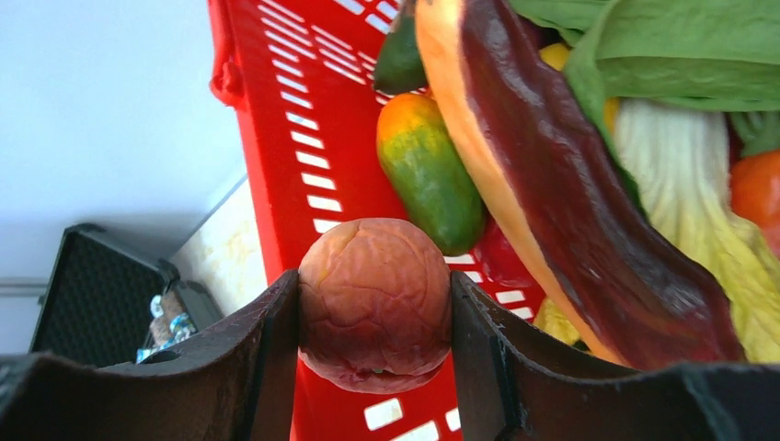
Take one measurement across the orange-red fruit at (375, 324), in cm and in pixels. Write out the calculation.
True size: about 5.8 cm
Endpoints: (374, 218), (376, 392)
Apparent size = sqrt((376 - 374)^2 + (392 - 218)^2) = 174 px
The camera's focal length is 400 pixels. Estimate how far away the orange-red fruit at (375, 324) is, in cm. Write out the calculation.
Depth = focal length * true size / apparent size = 400 * 5.8 / 174 = 13.3 cm
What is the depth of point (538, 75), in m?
0.177
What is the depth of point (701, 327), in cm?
15.8
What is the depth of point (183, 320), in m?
0.632
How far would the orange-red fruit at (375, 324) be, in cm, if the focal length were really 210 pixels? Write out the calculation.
Depth = focal length * true size / apparent size = 210 * 5.8 / 174 = 7.0 cm
